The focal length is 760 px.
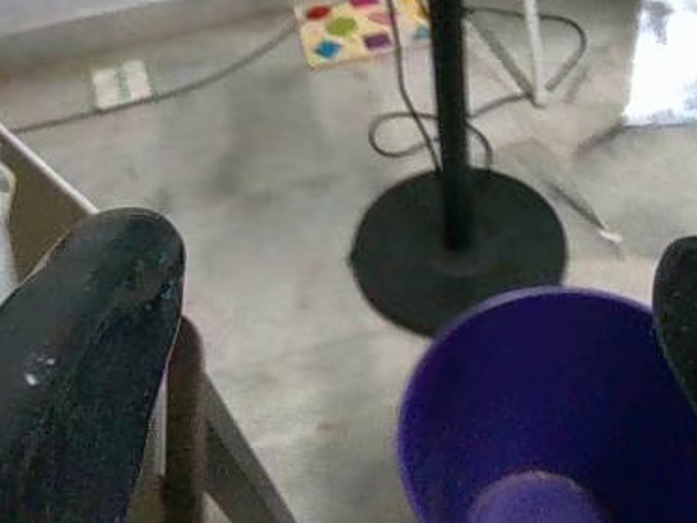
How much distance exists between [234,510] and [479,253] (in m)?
0.470

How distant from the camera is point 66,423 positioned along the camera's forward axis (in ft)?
0.220

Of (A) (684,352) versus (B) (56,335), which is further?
(A) (684,352)

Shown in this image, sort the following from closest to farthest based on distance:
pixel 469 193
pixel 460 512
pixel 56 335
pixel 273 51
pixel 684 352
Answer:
pixel 56 335 → pixel 684 352 → pixel 460 512 → pixel 469 193 → pixel 273 51

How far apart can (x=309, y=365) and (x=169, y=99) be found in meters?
0.578

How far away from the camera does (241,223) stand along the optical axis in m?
1.109

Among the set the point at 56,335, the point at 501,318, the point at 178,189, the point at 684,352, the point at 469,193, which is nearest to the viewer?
the point at 56,335

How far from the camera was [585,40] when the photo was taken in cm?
127.3

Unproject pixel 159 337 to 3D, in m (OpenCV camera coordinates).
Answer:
(-0.023, 0.009, 0.096)

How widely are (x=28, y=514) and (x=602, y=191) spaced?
3.569 feet

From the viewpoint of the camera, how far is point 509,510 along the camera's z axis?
826 mm

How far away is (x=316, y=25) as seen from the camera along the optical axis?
137.0 centimetres

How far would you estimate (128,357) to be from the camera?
0.083m

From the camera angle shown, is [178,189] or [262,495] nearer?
[262,495]

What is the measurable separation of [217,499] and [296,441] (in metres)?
0.226

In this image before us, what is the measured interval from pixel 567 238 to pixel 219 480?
577 millimetres

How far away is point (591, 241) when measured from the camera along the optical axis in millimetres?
1023

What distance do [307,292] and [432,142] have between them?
1.050ft

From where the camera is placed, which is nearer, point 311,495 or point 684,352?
point 684,352

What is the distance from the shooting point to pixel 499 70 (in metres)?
1.250

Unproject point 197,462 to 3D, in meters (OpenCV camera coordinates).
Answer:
(-0.089, 0.119, 0.463)

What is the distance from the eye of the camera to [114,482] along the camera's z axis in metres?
0.083

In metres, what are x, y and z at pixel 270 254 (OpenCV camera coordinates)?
(-0.109, -0.010, 1.071)
